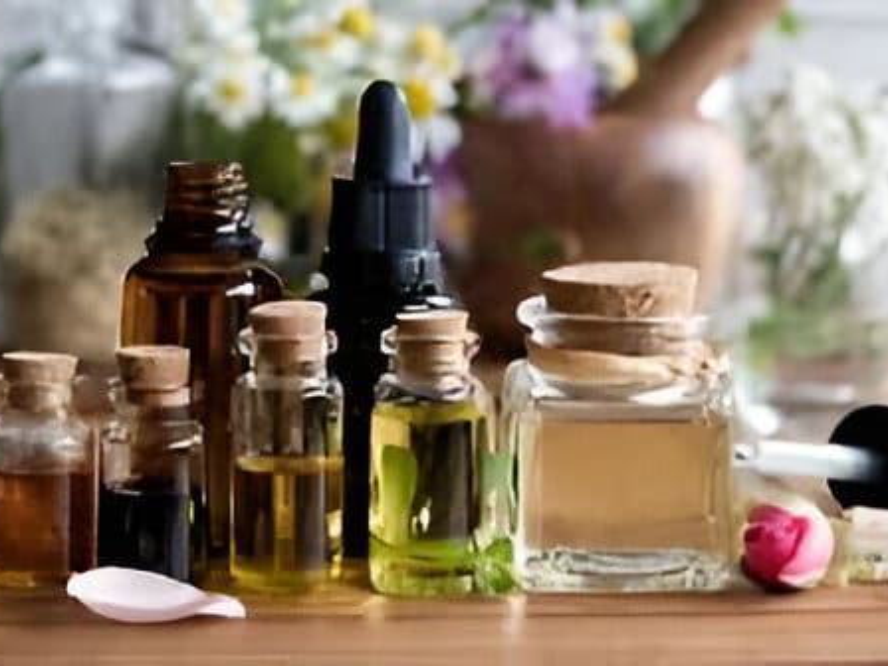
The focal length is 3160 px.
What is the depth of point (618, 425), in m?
0.607
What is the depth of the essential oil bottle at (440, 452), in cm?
60.5
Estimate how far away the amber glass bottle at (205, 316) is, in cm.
62.8
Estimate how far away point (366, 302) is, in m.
0.628
